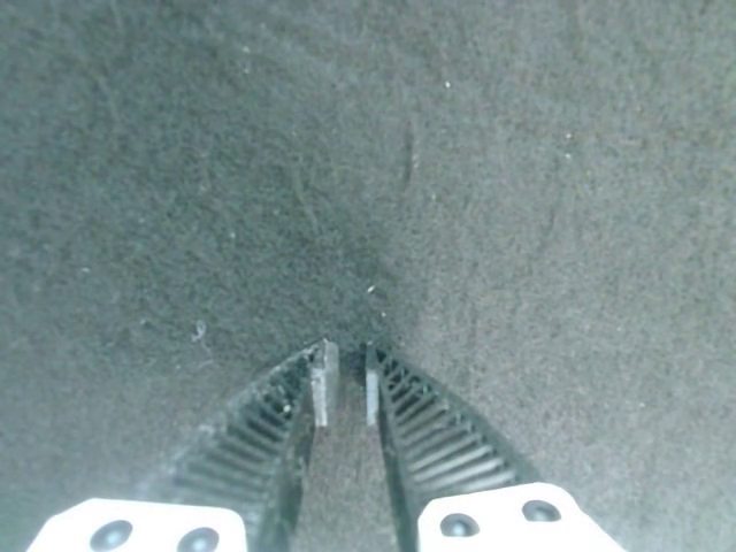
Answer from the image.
Pixel column 235, row 25 or pixel column 651, row 475: which one is nearer the camera?
Pixel column 235, row 25.

What's nearer the camera in this picture, pixel column 666, row 292 or pixel column 449, row 478?
Pixel column 449, row 478.

Estimate the real-world distance between pixel column 651, row 475 and pixel column 317, row 104.
0.141 metres.

How far is pixel column 692, row 100 from me, looking through this camera?
0.136 metres.

please estimate depth for pixel column 317, row 104
0.128 metres.

